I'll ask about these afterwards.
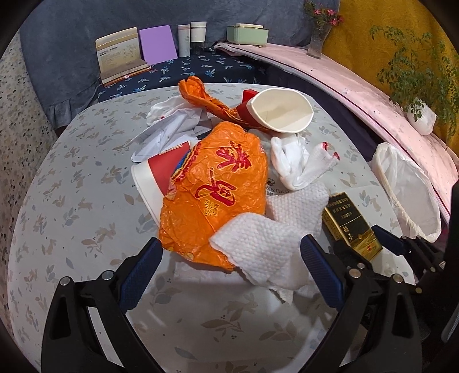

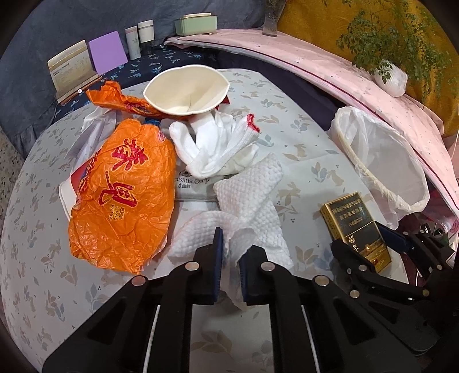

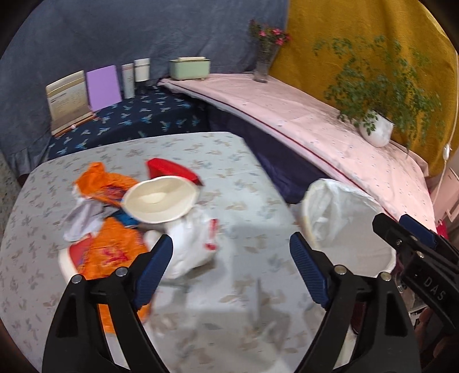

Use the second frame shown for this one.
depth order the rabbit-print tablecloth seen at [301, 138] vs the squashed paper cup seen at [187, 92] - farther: The rabbit-print tablecloth.
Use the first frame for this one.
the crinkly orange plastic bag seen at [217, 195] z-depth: 6.0 inches.
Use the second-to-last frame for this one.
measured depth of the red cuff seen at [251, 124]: 5.2 inches.
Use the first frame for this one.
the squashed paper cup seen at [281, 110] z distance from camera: 7.0 inches.
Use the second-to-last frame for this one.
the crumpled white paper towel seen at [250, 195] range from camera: 4.7 inches.
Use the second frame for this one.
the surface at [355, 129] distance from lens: 11.8 inches.
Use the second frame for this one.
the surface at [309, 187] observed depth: 7.1 inches.
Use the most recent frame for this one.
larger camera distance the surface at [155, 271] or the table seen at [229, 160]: The table seen at [229, 160].
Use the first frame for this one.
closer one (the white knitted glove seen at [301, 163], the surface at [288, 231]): The surface at [288, 231].
